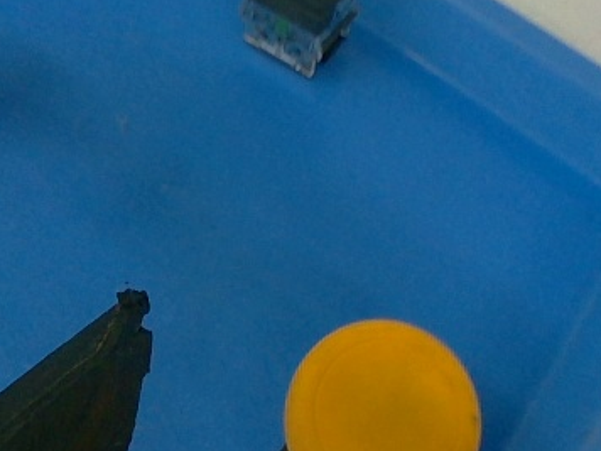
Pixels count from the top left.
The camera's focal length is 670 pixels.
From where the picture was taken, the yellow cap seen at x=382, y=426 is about 5.0 inches away.
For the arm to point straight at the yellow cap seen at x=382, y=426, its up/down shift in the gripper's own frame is 1.4 inches down.
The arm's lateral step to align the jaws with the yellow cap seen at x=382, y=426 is 0.2 inches to the left.
